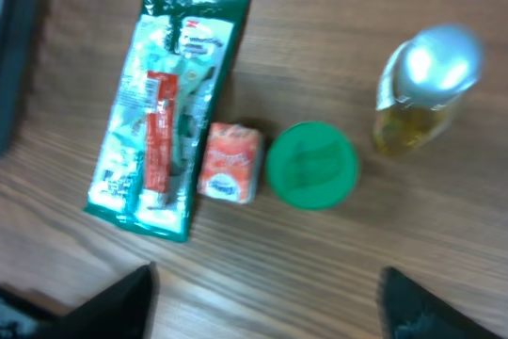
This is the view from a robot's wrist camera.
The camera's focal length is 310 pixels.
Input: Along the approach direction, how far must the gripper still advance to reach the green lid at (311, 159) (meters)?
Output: 0.135
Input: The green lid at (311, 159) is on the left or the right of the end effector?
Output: right
